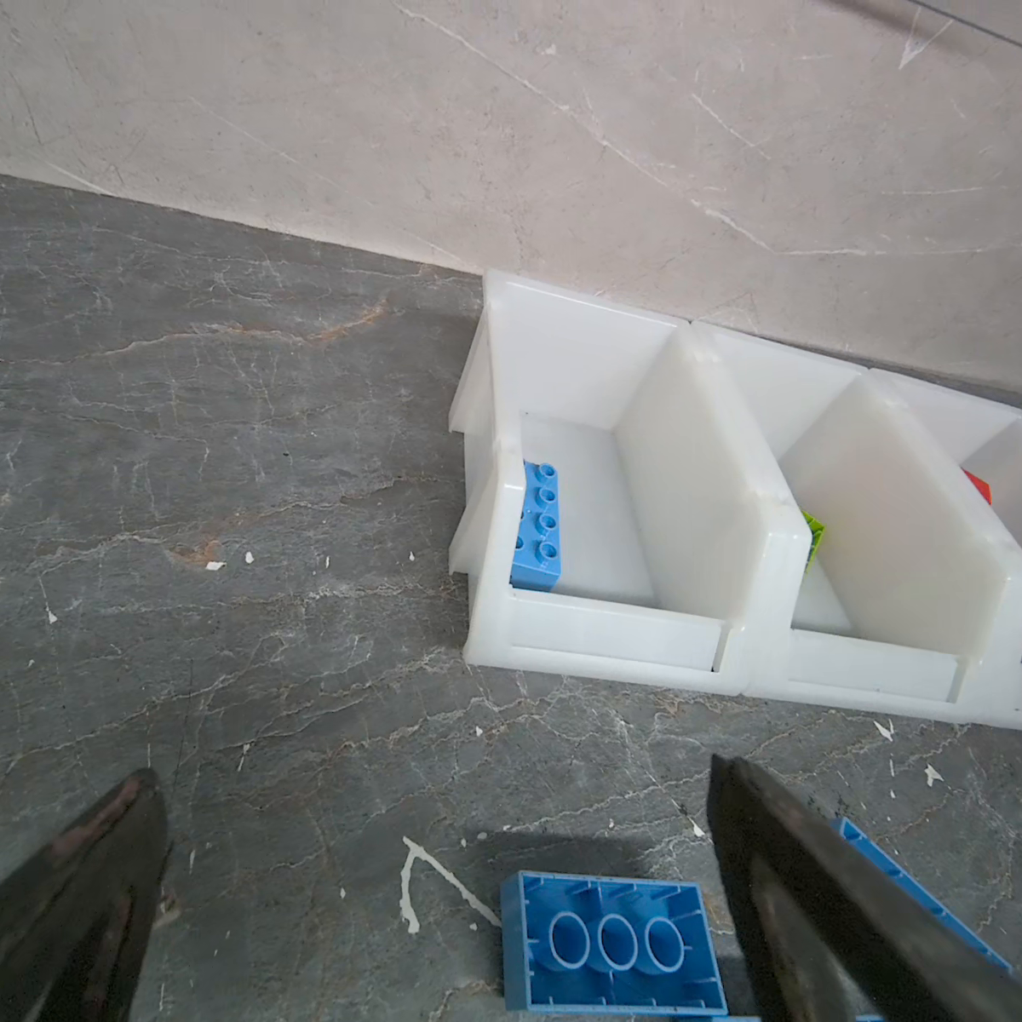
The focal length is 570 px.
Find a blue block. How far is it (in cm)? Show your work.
Location: (609, 945)
Opposite edges: (503, 941), (713, 947)
Span in pixels = √((713 − 503)² + (947 − 941)²) = 210 px
True span ≈ 6.9 cm
Distance from the camera = focal length × true span ÷ span in pixels = 570 × 6.9 ÷ 210 = 18.7 cm
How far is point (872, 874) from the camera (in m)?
0.068
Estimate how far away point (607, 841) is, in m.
0.215
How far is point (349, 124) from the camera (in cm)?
40.7
